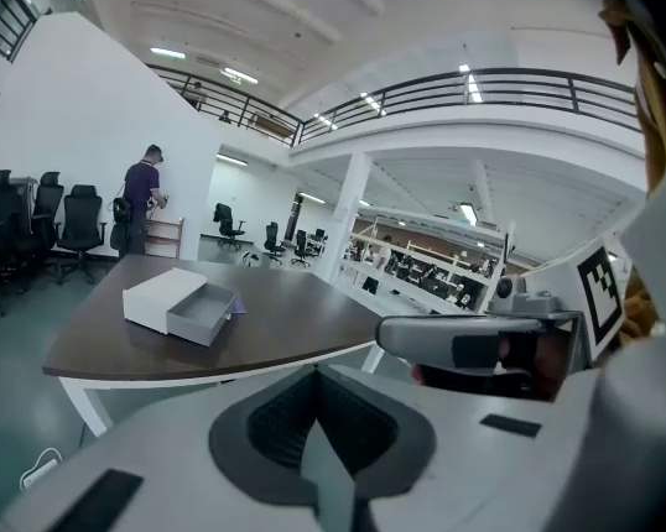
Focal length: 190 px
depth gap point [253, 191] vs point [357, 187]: 7.6 ft
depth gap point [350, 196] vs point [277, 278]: 5.7 ft
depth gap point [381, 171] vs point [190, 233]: 5.0 ft
